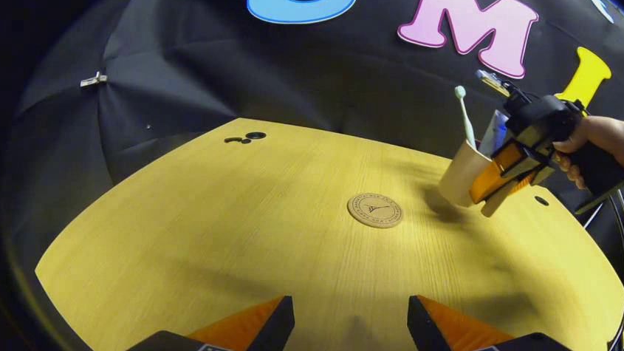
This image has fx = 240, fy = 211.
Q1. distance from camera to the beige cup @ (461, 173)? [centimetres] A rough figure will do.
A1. 31 centimetres

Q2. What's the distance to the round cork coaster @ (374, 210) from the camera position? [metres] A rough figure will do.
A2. 0.36 metres

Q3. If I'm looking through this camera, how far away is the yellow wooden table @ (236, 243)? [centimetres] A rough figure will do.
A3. 27 centimetres

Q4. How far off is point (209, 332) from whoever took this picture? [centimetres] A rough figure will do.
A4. 9 centimetres

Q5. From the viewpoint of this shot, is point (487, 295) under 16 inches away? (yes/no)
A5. yes

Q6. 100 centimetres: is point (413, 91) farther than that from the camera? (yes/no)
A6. no

